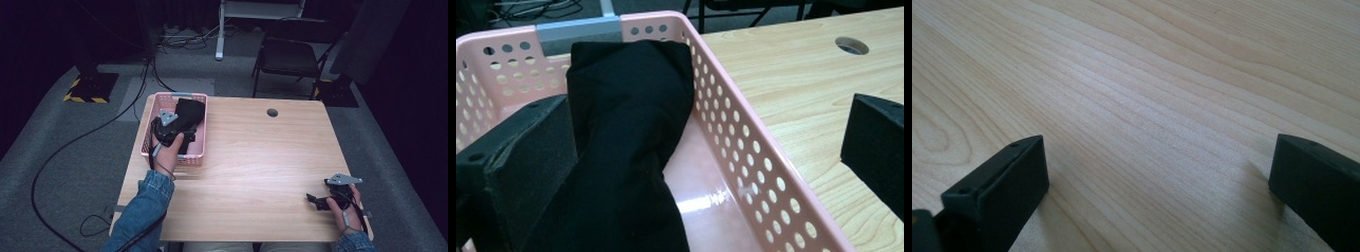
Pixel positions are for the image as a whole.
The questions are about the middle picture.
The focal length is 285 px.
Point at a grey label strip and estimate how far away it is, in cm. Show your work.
Location: (579, 31)
Opposite edges: (537, 34), (620, 23)
Span in pixels = √((620 − 537)² + (34 − 23)²) = 84 px
Physical span ≈ 7.8 cm
Depth = focal length × physical span ÷ span in pixels = 285 × 7.8 ÷ 84 = 26.5 cm
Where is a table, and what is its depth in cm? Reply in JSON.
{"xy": [811, 77], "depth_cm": 37.1}
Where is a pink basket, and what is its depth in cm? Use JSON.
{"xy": [747, 149], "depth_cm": 20.9}
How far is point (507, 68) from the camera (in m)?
0.272
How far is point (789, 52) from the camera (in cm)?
40.9
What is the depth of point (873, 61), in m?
0.406
